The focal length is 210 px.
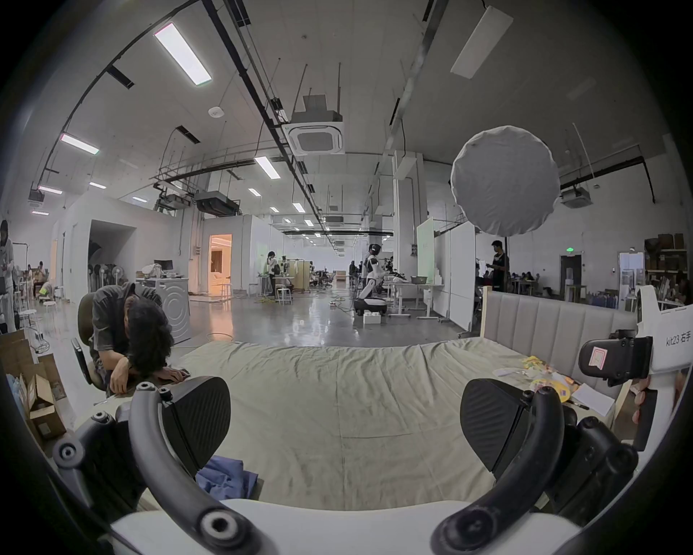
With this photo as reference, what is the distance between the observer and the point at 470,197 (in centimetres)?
122.2

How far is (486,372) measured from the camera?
2.582 ft

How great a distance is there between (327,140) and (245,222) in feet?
16.411

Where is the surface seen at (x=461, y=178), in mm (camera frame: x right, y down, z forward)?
(787, -684, 1164)

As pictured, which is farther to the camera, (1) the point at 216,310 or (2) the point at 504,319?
(1) the point at 216,310

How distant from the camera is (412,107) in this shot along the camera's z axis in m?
3.772

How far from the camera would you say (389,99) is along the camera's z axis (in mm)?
3687

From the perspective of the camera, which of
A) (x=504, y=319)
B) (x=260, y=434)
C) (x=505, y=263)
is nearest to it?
(x=260, y=434)

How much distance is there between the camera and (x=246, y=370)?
85.1 cm

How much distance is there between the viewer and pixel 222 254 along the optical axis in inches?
265.65

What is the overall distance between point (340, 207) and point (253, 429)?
8311 mm

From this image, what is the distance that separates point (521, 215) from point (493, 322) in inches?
31.31

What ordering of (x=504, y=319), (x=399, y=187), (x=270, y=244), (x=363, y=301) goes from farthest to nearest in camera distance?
(x=270, y=244) > (x=399, y=187) > (x=363, y=301) > (x=504, y=319)

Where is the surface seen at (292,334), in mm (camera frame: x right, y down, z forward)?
(-862, 892, 3130)

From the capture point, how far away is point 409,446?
43.2 cm

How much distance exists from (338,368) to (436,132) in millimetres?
6423

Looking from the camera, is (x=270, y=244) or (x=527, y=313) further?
(x=270, y=244)

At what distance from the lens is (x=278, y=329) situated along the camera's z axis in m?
3.334

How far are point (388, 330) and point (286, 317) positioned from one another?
2143 millimetres

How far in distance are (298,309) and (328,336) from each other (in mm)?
2255

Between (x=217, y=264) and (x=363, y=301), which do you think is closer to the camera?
(x=363, y=301)

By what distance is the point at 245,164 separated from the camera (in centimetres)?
425.9

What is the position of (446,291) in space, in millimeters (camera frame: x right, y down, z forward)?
(1969, 250, 3762)
